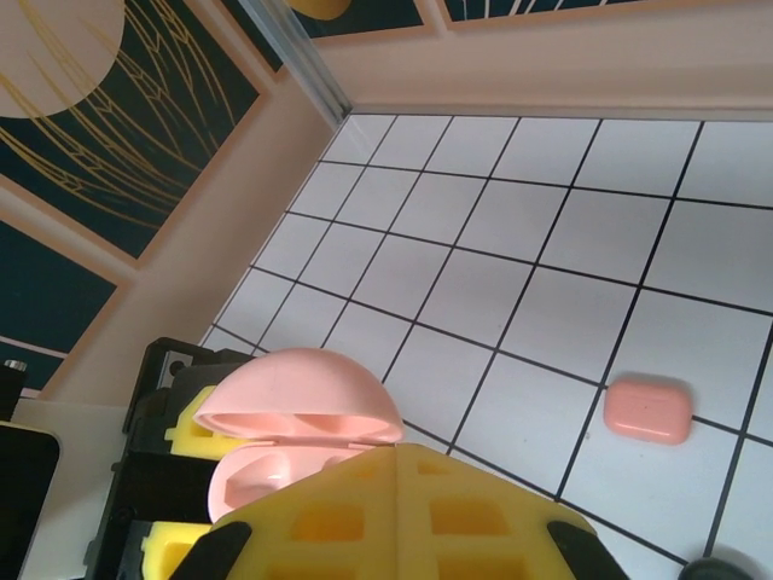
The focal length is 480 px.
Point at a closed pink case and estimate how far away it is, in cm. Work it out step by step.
Position in the image: (649, 409)
Edges: (643, 439), (652, 382)
Span in the image = sqrt((652 - 643)^2 + (439 - 382)^2) = 58 px
Real span: about 4.4 cm
Depth = focal length * real span / span in the image = 480 * 4.4 / 58 = 36.4 cm
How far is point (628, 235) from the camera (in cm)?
45.8
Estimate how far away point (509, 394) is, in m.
0.44
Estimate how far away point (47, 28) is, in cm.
51.9
